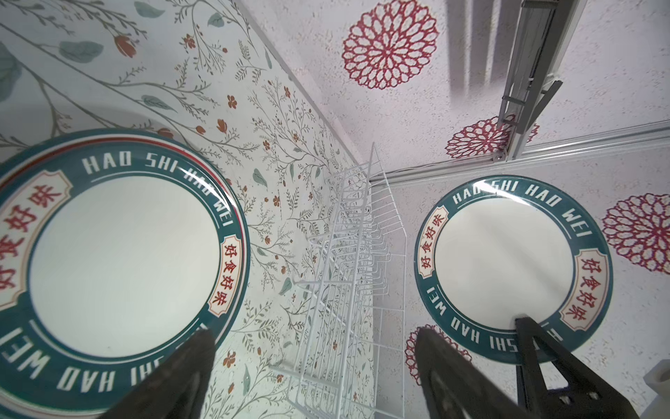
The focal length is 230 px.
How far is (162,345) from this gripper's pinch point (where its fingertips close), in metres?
0.175

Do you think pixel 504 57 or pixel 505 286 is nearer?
pixel 505 286

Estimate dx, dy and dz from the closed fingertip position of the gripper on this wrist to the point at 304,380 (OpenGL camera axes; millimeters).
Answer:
(-16, -211, -287)

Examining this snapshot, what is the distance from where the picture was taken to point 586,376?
7.97 inches

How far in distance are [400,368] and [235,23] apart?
2.836 feet

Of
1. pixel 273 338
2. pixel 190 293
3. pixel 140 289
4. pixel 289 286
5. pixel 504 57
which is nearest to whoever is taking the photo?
pixel 140 289

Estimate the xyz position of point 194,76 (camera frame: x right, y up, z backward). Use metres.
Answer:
(-0.136, 0.139, -0.265)

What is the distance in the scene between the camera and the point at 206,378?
0.083 meters

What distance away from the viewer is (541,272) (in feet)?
0.792

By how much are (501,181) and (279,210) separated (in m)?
0.285

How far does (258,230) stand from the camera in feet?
1.067

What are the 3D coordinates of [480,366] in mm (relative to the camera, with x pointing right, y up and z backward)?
(431, -387, -610)

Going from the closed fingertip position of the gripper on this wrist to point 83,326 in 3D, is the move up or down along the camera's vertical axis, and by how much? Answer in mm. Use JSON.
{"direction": "down", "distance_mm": 27}

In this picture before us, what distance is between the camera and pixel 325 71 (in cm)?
49.4

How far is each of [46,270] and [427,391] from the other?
0.757 feet

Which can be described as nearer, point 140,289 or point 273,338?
point 140,289

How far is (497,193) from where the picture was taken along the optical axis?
25.3 centimetres

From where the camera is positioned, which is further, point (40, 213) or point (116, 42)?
point (116, 42)

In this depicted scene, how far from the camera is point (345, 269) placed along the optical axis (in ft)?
1.819

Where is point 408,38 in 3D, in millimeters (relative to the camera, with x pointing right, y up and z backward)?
(168, 284, -420)

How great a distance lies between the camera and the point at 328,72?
1.619 feet

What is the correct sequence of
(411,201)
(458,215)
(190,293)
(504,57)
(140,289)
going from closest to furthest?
(140,289) < (190,293) < (458,215) < (504,57) < (411,201)

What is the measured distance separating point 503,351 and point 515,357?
0.010 meters

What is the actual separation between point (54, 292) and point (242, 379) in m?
0.204

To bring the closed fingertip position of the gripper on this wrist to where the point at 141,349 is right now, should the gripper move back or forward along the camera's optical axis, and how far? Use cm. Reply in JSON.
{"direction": "forward", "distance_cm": 9.2}

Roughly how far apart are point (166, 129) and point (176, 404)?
237mm

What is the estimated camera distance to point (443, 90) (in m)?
0.515
